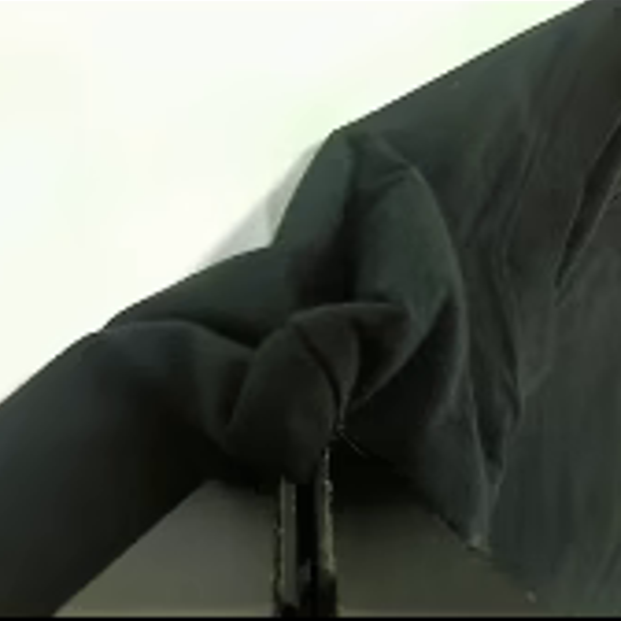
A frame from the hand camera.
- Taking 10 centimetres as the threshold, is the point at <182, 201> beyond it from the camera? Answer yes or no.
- yes
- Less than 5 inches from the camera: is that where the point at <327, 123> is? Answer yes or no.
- no
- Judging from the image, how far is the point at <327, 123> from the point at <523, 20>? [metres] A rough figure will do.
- 0.09 metres
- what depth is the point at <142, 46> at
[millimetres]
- 200 millimetres
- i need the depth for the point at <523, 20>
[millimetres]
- 290 millimetres
